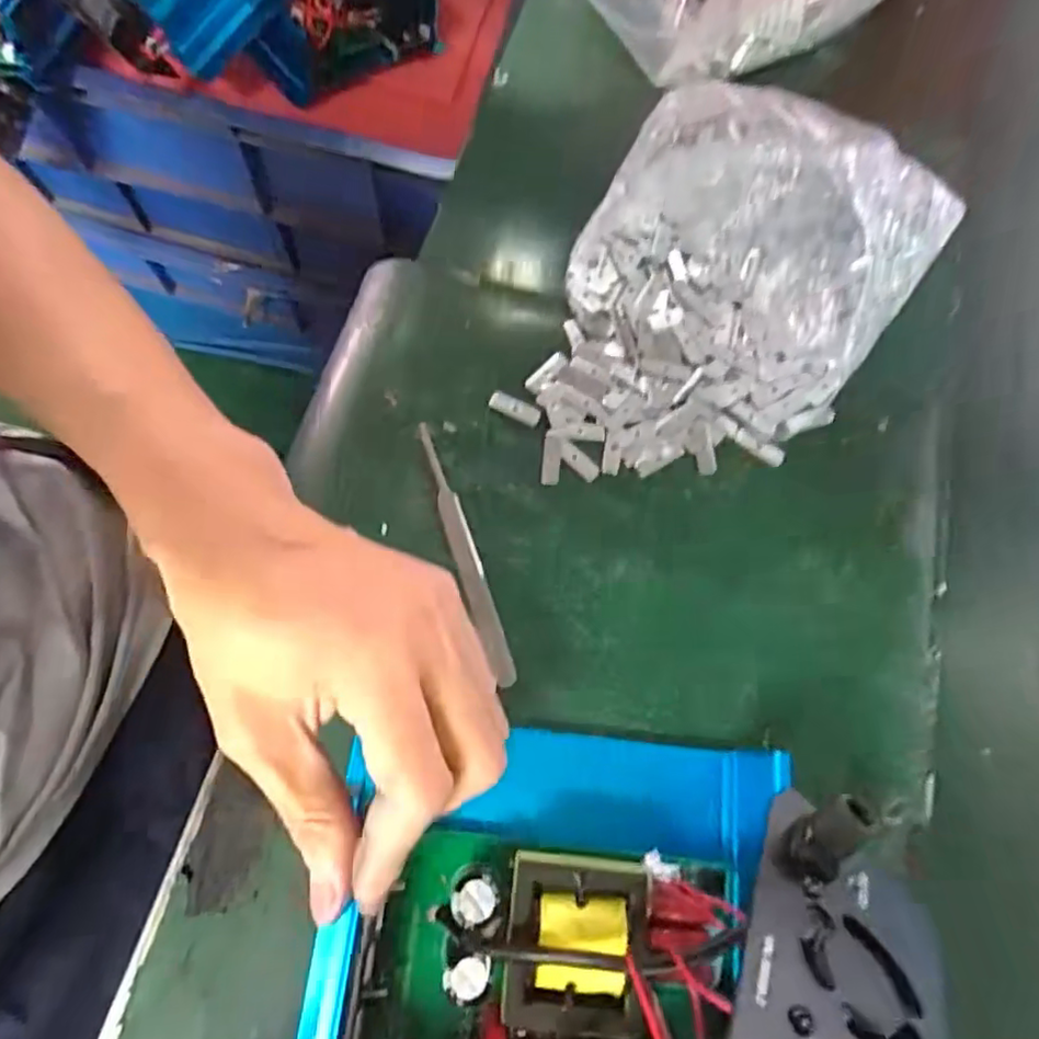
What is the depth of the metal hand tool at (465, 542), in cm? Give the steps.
Edge pixels: (419, 422), (508, 688)
Physical span across the view ≈ 12.3 cm
Apparent span = √((508 - 419)² + (688 - 422)²) = 280 px
Focal length ≈ 670 px
Depth = focal length × physical span / apparent span = 670 × 12.3 / 280 = 29.4 cm
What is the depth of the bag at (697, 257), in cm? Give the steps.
Edge pixels: (796, 93), (542, 484)
Physical span across the view ≈ 23.0 cm
Apparent span = √((796 - 542)² + (484 - 93)²) = 466 px
Depth = focal length × physical span / apparent span = 670 × 23.0 / 466 = 33.1 cm
